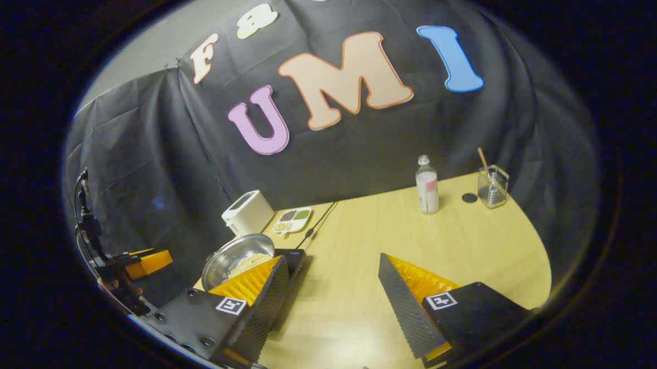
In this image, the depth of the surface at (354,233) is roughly 54.6 cm.
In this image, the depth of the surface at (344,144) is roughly 60.9 cm.
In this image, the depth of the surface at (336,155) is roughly 64.0 cm.
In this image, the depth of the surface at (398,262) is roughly 11.4 cm.
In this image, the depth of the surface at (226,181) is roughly 84.9 cm.
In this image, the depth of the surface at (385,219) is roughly 54.9 cm.
